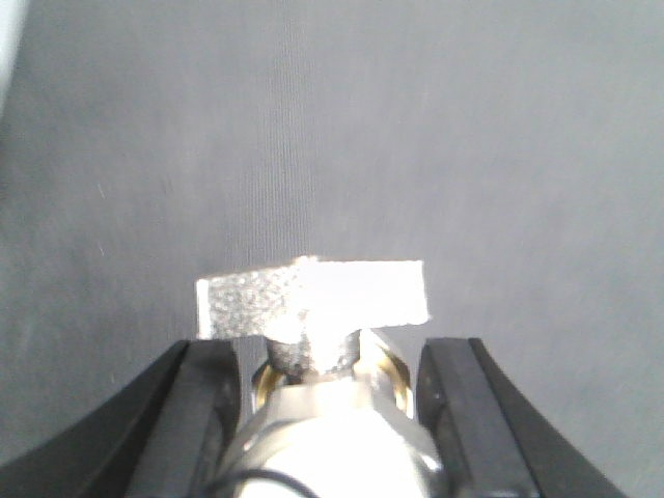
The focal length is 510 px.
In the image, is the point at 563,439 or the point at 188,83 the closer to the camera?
the point at 563,439

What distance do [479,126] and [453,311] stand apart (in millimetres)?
152

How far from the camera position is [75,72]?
0.42 meters

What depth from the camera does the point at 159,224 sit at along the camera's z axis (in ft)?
1.20

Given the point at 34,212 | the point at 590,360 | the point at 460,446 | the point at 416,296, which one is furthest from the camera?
the point at 34,212

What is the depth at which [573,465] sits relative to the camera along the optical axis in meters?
0.07

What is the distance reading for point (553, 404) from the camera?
0.31m

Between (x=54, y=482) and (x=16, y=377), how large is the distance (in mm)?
304

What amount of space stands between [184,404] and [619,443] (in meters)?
0.31

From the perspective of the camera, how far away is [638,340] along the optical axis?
0.33 meters

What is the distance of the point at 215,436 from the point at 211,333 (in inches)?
0.73

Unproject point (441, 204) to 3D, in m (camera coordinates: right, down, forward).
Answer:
(0.089, -0.015, 0.373)

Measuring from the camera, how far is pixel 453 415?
3.31 inches

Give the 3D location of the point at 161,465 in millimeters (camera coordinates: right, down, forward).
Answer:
(-23, 35, 75)

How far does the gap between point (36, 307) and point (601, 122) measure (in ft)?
1.40

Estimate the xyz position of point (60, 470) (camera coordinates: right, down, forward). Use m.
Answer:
(-0.034, 0.032, 0.068)

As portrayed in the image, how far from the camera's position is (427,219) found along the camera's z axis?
0.37 m

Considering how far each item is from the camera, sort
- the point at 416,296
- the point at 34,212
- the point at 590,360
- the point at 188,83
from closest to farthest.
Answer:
the point at 416,296 < the point at 590,360 < the point at 34,212 < the point at 188,83

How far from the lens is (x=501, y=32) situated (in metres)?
0.44

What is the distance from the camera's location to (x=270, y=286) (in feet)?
0.31

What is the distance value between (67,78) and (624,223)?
0.44 metres

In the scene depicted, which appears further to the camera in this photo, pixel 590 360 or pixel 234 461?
pixel 590 360

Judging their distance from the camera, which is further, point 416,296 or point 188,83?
point 188,83
